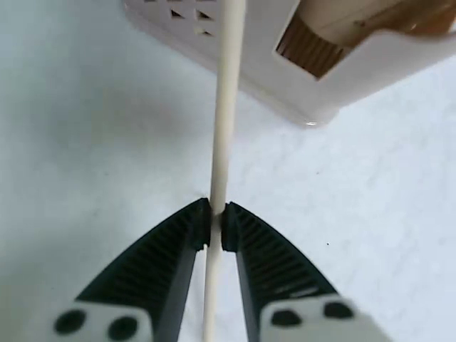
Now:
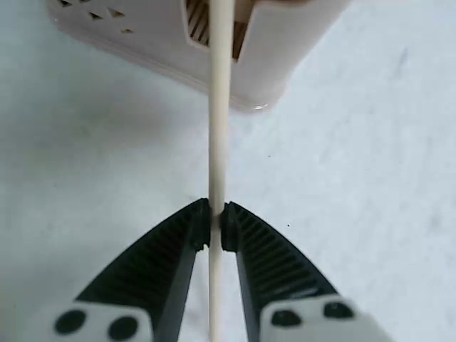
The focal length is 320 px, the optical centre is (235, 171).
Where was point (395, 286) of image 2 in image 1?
[423, 317]
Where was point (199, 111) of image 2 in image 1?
[254, 119]
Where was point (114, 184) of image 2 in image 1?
[163, 180]
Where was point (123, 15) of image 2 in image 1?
[210, 19]
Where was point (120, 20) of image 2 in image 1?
[203, 22]
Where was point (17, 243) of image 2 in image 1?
[61, 225]
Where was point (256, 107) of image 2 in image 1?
[309, 123]
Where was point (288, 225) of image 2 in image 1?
[327, 244]
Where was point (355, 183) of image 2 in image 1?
[398, 210]
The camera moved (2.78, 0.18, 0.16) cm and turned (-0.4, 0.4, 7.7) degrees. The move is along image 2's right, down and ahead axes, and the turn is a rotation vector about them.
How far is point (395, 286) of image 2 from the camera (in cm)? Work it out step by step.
Match in image 1: (423, 317)
Lens distortion: small
Without the rotation = (423, 317) rotated by (0.4, -0.4, -7.7) degrees = (437, 288)
Parallax in x = 437 - 395 = 42 px
Pixels from centre = 437 - 235 = 202 px
Depth = (focal length × move right - pixels from centre × move ahead) / parallax = (320 × 2.78 - 202 × 0.16) / 42 = (889.6 - 32.32) / 42 = 857.28 / 42 = 20.4 cm
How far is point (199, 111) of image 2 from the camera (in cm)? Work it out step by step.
Match in image 1: (254, 119)
Lens distortion: small
Without the rotation = (254, 119) rotated by (0.4, -0.4, -7.7) degrees = (244, 115)
Parallax in x = 244 - 199 = 45 px
Pixels from centre = 244 - 235 = 9 px
Depth = (focal length × move right - pixels from centre × move ahead) / parallax = (320 × 2.78 - 9 × 0.16) / 45 = (889.6 - 1.44) / 45 = 888.16 / 45 = 19.7 cm
